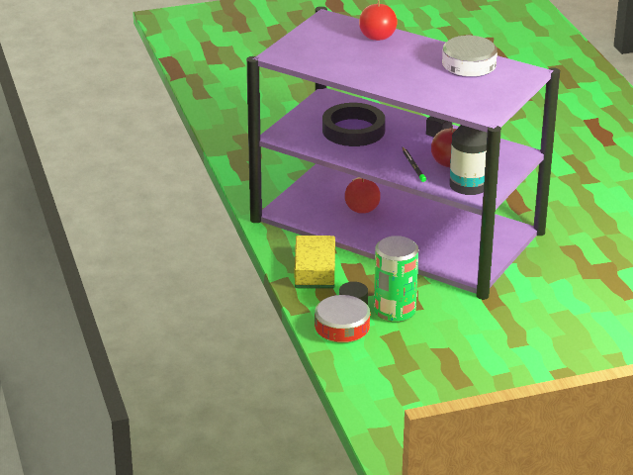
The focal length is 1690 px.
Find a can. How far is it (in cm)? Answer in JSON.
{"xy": [396, 278], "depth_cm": 256.4}
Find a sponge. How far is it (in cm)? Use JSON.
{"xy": [315, 261], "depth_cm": 268.6}
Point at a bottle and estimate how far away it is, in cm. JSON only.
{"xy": [468, 160], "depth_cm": 259.3}
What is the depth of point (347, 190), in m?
2.836
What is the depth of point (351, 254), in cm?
276.9
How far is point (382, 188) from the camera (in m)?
2.922
